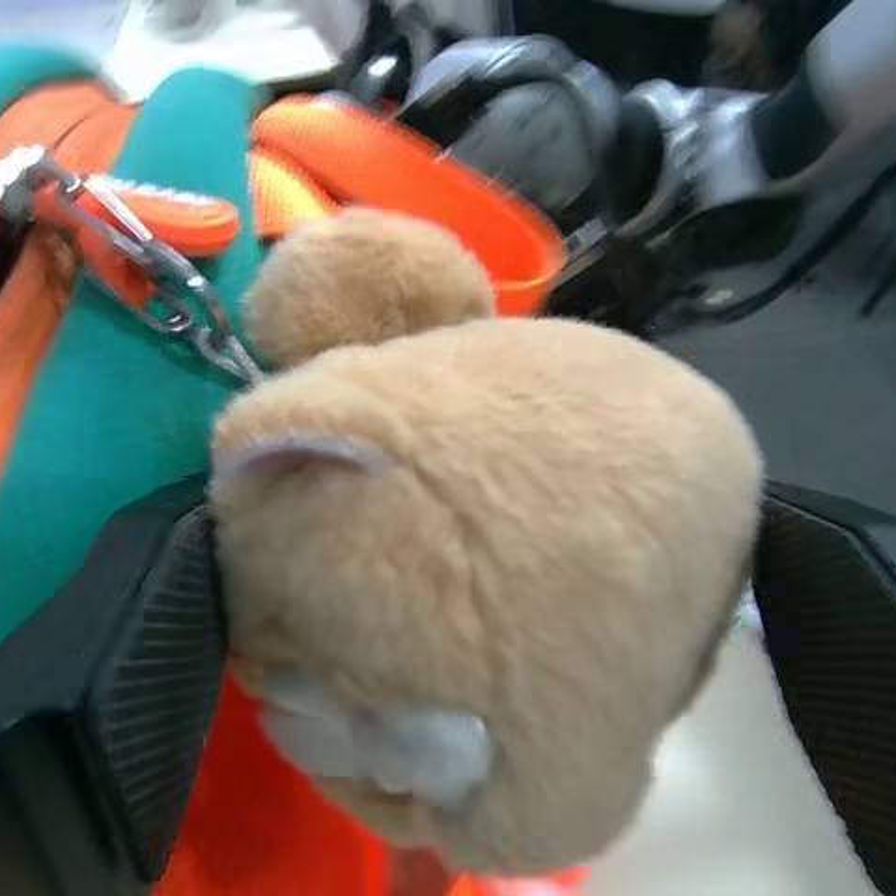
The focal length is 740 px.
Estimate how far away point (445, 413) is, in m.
0.075
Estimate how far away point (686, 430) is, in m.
0.082
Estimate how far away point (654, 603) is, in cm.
7.5
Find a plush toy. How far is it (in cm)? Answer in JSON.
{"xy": [480, 540], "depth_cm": 7.1}
